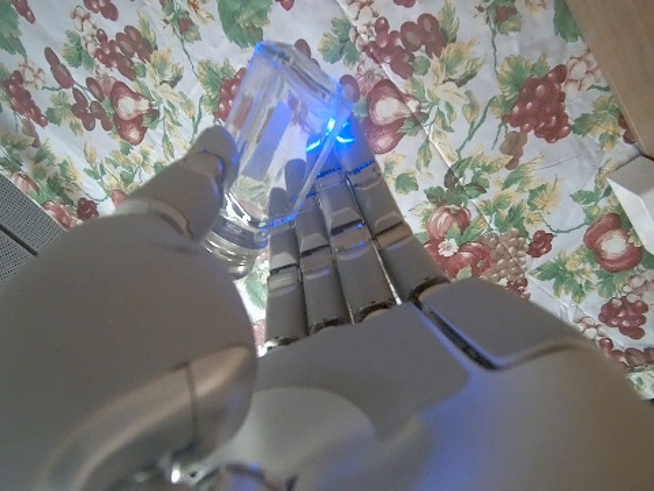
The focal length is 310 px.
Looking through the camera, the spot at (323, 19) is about 0.41 metres away.
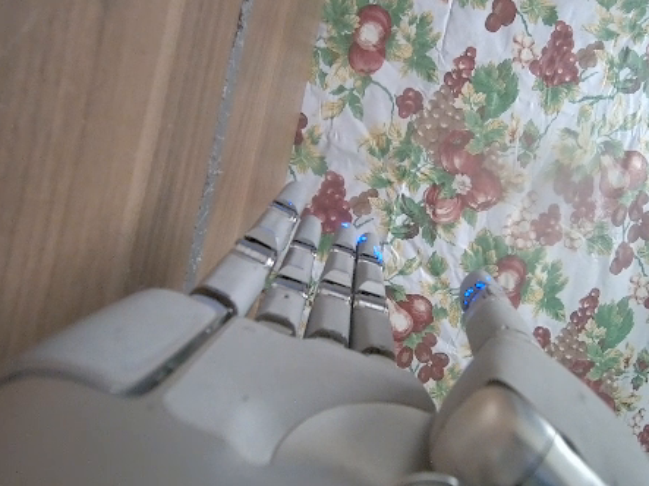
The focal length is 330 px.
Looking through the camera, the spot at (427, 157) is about 0.51 metres away.
